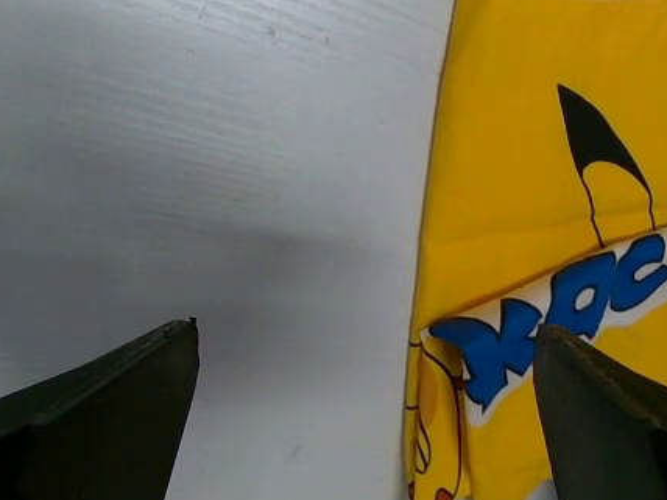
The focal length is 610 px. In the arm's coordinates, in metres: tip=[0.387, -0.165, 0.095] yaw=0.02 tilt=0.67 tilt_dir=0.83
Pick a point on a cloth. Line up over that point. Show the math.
Cloth: pixel (661, 179)
Going straight down, the gripper lands at: (262, 233)
Error right in the picture ≈ 0.192 m
Error up in the picture ≈ -0.004 m
Picture right, in the arm's axes = (cos(yaw), sin(yaw)) = (cos(0.02), sin(0.02)) = (1.000, 0.020)
Picture up, in the arm's axes = (-sin(yaw), cos(yaw)) = (-0.020, 1.000)
Move = error right × picture right + error up × picture up = 0.192 × (1.000, 0.020) + (-0.004) × (-0.020, 1.000) = (0.192, 0.000) m
Target = tip + move = (0.387, -0.165) + (0.192, 0.000) = (0.579, -0.165) m
Distance to move = √(0.192² + 0.000²) = 0.192 m
Lined up before the move (within 0.02 m)? 0.192 ≥ 0.02, so no
